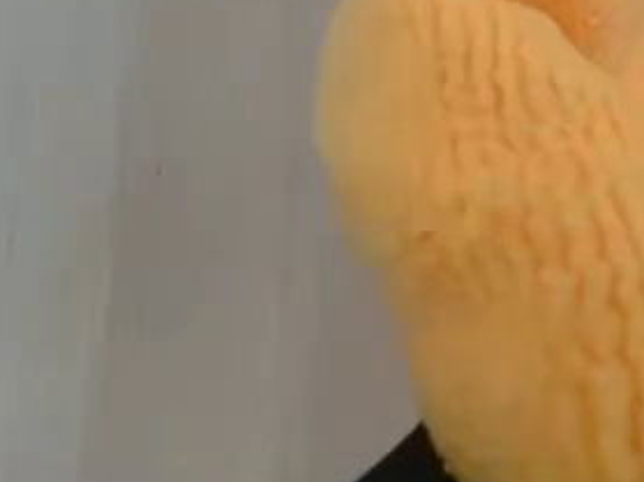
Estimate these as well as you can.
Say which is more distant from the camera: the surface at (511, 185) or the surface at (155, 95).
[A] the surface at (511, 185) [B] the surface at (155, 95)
B
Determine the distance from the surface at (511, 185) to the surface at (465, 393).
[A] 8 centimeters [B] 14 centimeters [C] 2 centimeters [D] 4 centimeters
C
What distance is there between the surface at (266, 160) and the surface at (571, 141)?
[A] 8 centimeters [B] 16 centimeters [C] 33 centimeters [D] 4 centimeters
B
